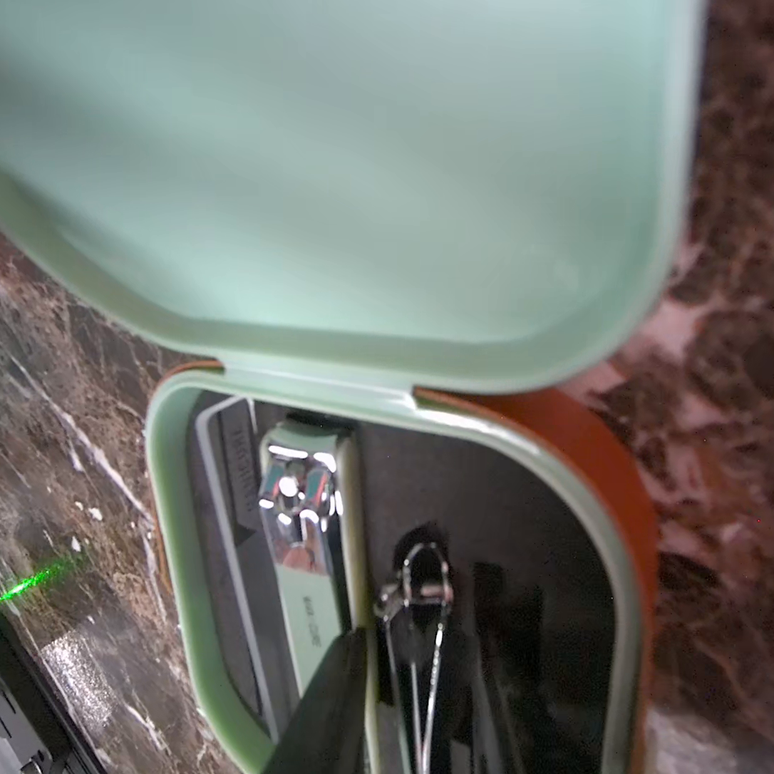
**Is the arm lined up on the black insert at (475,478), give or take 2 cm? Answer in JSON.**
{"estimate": false}

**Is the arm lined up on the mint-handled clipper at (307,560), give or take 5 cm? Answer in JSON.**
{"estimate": true}

